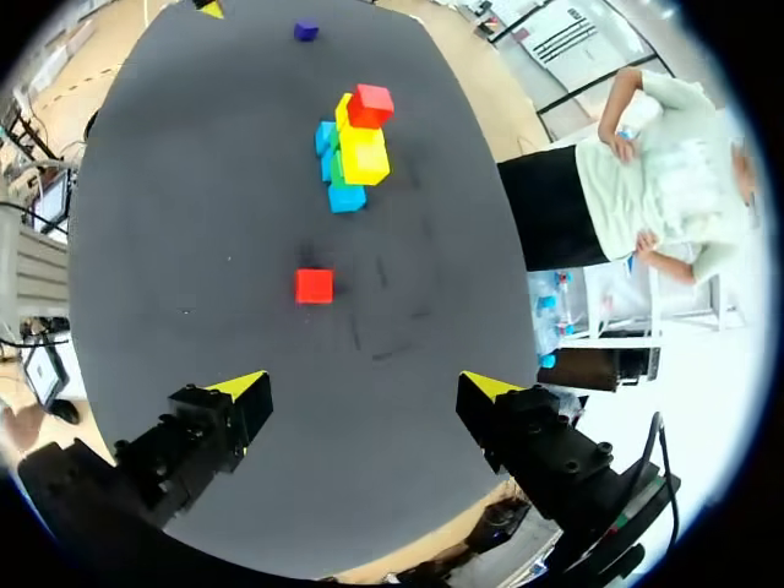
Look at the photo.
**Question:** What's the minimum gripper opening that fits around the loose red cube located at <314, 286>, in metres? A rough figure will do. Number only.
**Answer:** 0.03

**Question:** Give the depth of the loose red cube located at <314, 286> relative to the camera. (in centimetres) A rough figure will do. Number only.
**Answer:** 23

